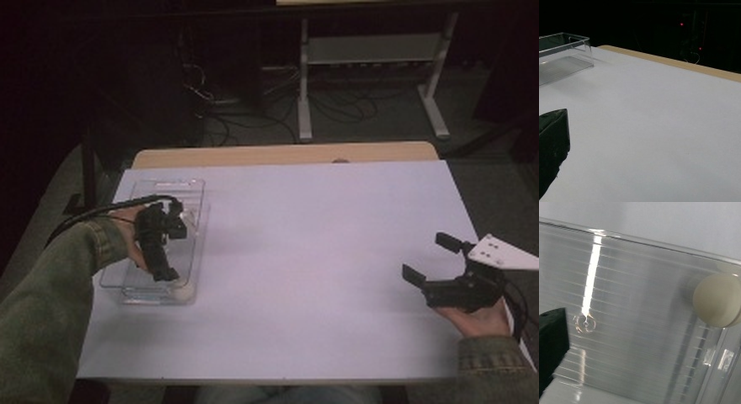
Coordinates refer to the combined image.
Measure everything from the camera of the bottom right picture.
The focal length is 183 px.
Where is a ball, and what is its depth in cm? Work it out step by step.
Location: (719, 299)
Edges: (721, 274), (721, 327)
Span in pixels = 327 - 274 = 53 px
Physical span ≈ 3.8 cm
Distance = focal length × physical span / span in pixels = 183 × 3.8 / 53 = 13.1 cm
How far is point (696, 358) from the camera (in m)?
0.179
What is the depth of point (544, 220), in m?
0.167
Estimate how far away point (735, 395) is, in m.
0.185
